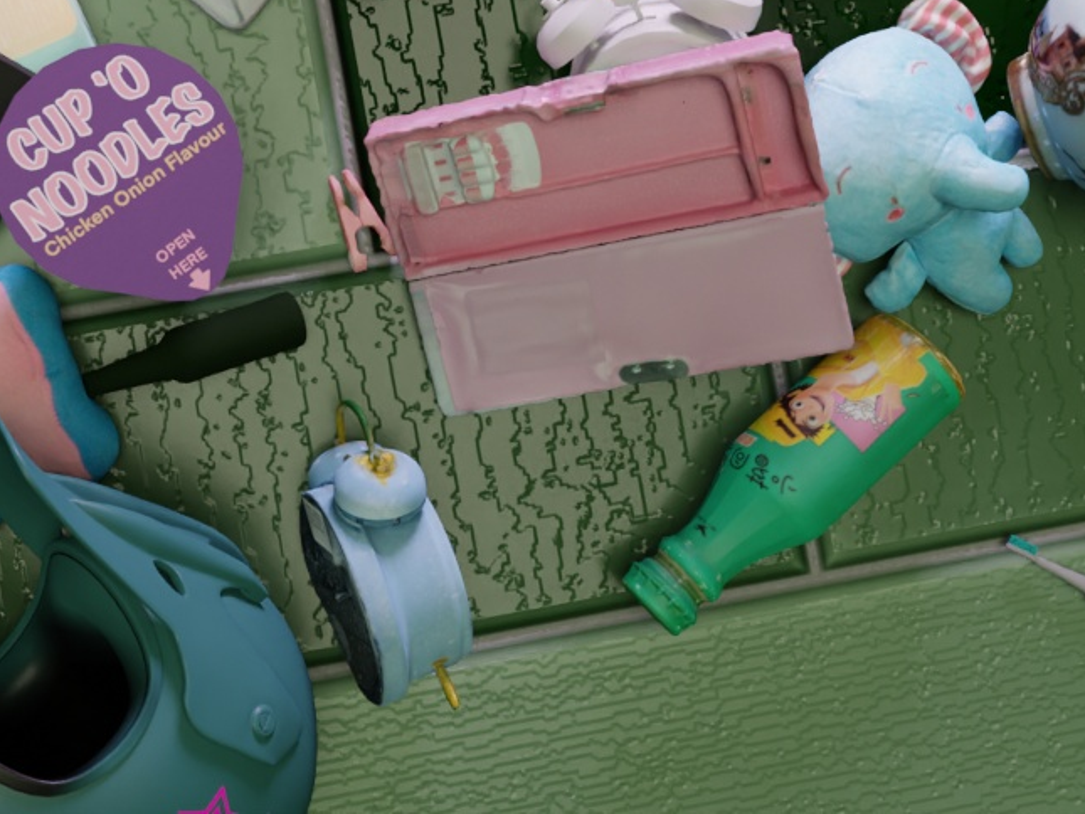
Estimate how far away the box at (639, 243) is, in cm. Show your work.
Opposite edges: (384, 247), (818, 157)
Physical size ≈ 23.8 cm
Size in pixels = √((818 - 384)² + (247 - 157)²) = 443 px
Focal length ≈ 1540 px
Depth = focal length × physical size / size in pixels = 1540 × 23.8 / 443 = 82.7 cm
